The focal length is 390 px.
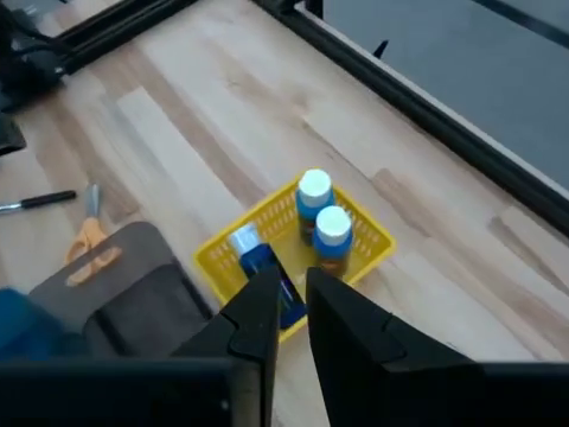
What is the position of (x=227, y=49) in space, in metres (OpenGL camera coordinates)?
(-0.086, 0.244, -0.567)

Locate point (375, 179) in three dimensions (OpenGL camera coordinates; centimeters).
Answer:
(10.1, 3.8, -44.2)

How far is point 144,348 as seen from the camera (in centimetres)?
36.9

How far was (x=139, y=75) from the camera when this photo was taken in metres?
0.557

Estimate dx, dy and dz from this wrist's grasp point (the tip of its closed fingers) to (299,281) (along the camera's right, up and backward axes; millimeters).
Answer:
(11, -50, -281)

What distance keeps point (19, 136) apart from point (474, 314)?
0.392 meters

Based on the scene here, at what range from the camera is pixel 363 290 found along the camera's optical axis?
0.384 metres

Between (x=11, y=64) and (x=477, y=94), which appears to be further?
(x=477, y=94)

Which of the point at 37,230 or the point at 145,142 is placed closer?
the point at 37,230

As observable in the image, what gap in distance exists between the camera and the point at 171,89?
537mm

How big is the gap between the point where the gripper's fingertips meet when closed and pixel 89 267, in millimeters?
302

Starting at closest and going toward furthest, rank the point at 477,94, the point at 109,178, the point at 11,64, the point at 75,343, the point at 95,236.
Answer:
1. the point at 75,343
2. the point at 95,236
3. the point at 109,178
4. the point at 11,64
5. the point at 477,94

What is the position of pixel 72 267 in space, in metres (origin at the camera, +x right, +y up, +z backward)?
(-0.192, -0.049, -0.333)

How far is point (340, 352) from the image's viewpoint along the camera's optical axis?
2.97 inches

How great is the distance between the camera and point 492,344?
0.352 metres

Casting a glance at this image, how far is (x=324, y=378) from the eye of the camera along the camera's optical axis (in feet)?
0.286

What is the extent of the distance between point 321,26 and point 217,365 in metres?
0.591

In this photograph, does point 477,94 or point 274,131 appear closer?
point 274,131

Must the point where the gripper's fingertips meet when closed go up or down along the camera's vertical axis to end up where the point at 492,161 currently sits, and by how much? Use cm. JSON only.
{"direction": "up", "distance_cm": 7.4}

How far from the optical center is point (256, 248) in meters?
0.346

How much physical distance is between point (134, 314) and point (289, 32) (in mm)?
447

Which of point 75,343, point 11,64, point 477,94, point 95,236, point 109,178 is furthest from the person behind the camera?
point 477,94

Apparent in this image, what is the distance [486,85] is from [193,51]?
1424 millimetres

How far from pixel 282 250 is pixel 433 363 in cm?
35.0

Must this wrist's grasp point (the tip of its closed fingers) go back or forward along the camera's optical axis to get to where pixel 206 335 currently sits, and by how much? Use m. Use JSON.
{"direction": "back", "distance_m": 0.044}

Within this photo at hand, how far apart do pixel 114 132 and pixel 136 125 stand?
0.032 metres

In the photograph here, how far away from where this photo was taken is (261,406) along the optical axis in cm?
6.3
